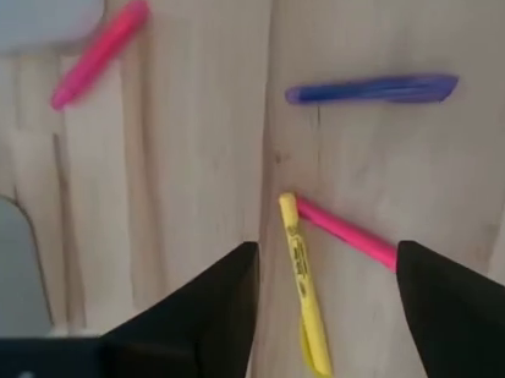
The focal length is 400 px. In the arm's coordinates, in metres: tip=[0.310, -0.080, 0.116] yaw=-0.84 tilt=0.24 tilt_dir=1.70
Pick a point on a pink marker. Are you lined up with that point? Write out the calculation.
Pink marker: at (127, 22)
Going straight down, the gripper lands at: (356, 180)
Gap right in the picture ≈ -0.132 m
Gap up in the picture ≈ 0.090 m
Picture right, in the arm's axes = (cos(yaw), sin(yaw)) = (cos(-0.84), sin(-0.84)) = (0.667, -0.745)
Picture up, in the arm's axes = (-sin(yaw), cos(yaw)) = (0.745, 0.667)
Move = gap right × picture right + gap up × picture up = -0.132 × (0.667, -0.745) + 0.090 × (0.745, 0.667) = (-0.021, 0.158) m
Target = tip + move = (0.310, -0.080) + (-0.021, 0.158) = (0.289, 0.078) m
Distance to move = √((-0.021)² + 0.158²) = 0.159 m
Lined up (within 0.02 m)? 0.159 ≥ 0.02, so no
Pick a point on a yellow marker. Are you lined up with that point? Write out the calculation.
Yellow marker: at (312, 328)
Going straight down, the gripper lands at: (356, 180)
Gap right in the picture ≈ -0.024 m
Gap up in the picture ≈ -0.096 m
Picture right, in the arm's axes = (cos(yaw), sin(yaw)) = (cos(-0.84), sin(-0.84)) = (0.667, -0.745)
Picture up, in the arm's axes = (-sin(yaw), cos(yaw)) = (0.745, 0.667)
Move = gap right × picture right + gap up × picture up = -0.024 × (0.667, -0.745) + (-0.096) × (0.745, 0.667) = (-0.088, -0.046) m
Target = tip + move = (0.310, -0.080) + (-0.088, -0.046) = (0.222, -0.126) m
Distance to move = √((-0.088)² + (-0.046)²) = 0.099 m
Lined up (within 0.02 m)? 0.099 ≥ 0.02, so no
